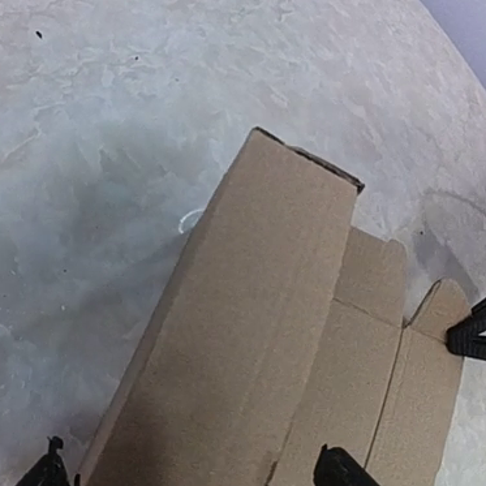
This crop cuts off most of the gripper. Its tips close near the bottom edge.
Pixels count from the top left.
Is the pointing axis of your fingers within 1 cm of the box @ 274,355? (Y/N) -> N
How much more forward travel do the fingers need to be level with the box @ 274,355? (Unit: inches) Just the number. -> 1.6
